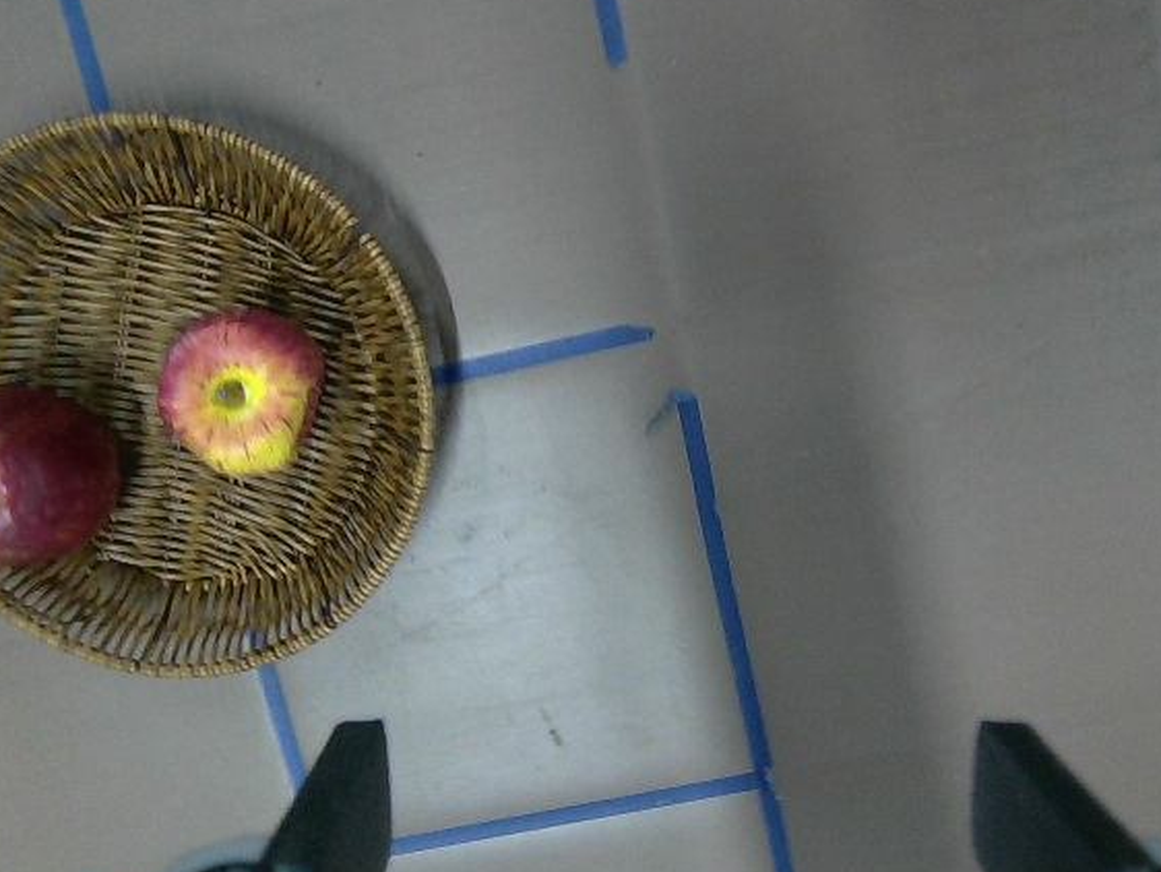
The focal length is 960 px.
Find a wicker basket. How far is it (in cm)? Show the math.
Pixel: (96, 234)
Edge pixels: (174, 118), (174, 674)
Span in the image = 674 - 118 = 556 px
Real span ≈ 25.6 cm
Depth = focal length × real span / span in the image = 960 × 25.6 / 556 = 44.2 cm
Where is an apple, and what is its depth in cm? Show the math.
Pixel: (19, 478)
Edge pixels: (18, 387), (18, 565)
Span in the image = 565 - 387 = 178 px
Real span ≈ 7.7 cm
Depth = focal length × real span / span in the image = 960 × 7.7 / 178 = 41.5 cm
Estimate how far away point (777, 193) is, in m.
0.445
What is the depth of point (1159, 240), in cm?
44.4
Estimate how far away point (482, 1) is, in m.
0.433
